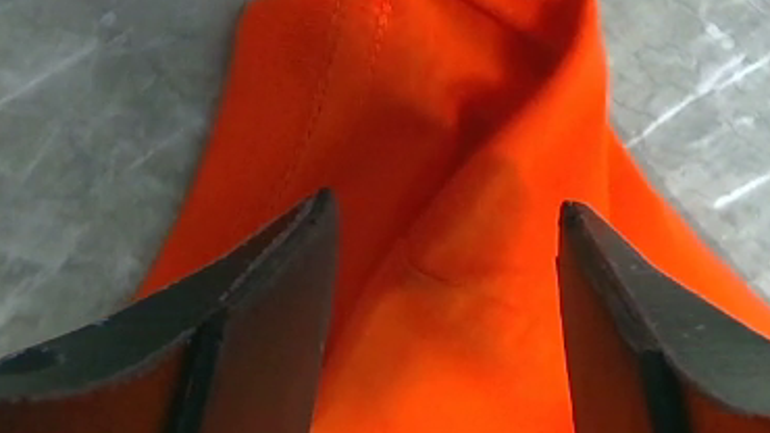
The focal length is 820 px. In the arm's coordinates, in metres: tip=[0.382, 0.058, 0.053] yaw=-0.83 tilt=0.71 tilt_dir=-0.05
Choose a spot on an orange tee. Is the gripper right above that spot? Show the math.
Orange tee: pixel (423, 78)
Spot straight below the gripper: (369, 147)
Offset right in the image: about 0.013 m
Offset up in the image: about 0.014 m
Image right, in the arm's axes = (cos(yaw), sin(yaw)) = (cos(-0.83), sin(-0.83)) = (0.675, -0.738)
Image up, in the arm's axes = (-sin(yaw), cos(yaw)) = (0.738, 0.675)
Move = offset right * image right + offset up * image up = 0.013 * (0.675, -0.738) + 0.014 * (0.738, 0.675) = (0.019, 0.000) m
Target = tip + move = (0.382, 0.058) + (0.019, 0.000) = (0.401, 0.058) m
Distance to move = sqrt(0.019^2 + 0.000^2) = 0.019 m
Lined up (within 0.02 m)? 0.019 < 0.02, so yes
